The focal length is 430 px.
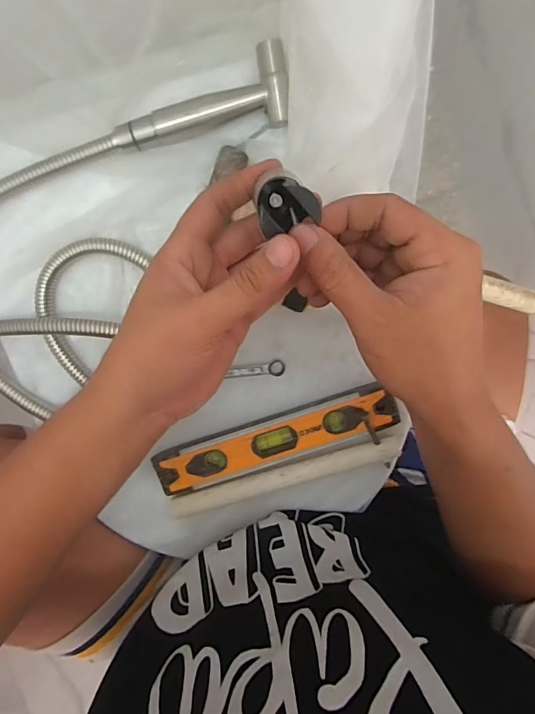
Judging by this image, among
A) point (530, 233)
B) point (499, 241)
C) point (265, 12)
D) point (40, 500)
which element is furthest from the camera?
point (499, 241)

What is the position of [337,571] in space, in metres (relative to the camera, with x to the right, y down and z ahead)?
(0.057, 0.173, 0.351)

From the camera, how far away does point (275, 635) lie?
29.6 centimetres

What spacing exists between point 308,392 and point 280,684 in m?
0.21

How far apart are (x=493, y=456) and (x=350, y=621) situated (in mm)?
142

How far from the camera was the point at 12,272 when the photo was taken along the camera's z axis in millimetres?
357

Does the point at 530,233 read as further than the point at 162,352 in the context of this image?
Yes

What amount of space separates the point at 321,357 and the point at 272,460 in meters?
0.10

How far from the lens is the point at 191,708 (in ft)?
0.80

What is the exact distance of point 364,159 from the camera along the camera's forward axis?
302 mm

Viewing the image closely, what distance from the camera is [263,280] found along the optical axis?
0.22 meters

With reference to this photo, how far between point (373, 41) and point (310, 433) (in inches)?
11.04

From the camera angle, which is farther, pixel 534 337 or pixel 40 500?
pixel 534 337

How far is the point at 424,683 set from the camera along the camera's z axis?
0.24 meters

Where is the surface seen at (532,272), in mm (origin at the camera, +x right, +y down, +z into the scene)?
(380, -122, 622)

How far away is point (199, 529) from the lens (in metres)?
0.41

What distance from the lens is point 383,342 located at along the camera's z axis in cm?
23.1

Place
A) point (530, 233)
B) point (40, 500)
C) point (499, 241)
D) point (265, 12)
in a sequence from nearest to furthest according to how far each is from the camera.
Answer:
point (40, 500)
point (265, 12)
point (530, 233)
point (499, 241)

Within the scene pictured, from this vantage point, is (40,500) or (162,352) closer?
(162,352)

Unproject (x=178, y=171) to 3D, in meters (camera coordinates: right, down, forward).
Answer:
(-0.069, -0.144, 0.336)

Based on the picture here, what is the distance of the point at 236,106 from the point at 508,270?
541mm

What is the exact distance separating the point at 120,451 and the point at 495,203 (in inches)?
26.20

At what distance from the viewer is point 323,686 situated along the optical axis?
0.25 meters
